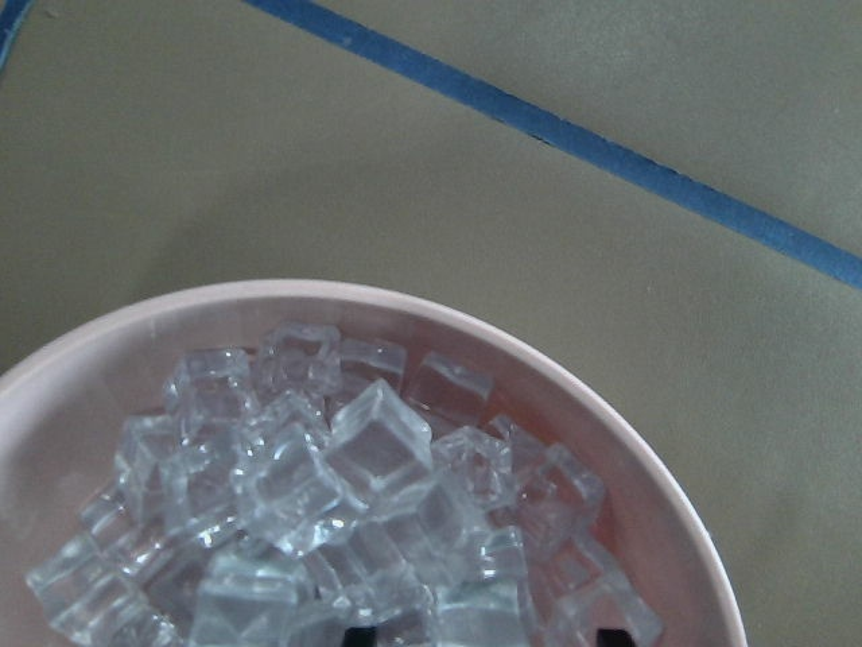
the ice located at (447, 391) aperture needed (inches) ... 0.9
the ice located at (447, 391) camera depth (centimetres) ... 18.6
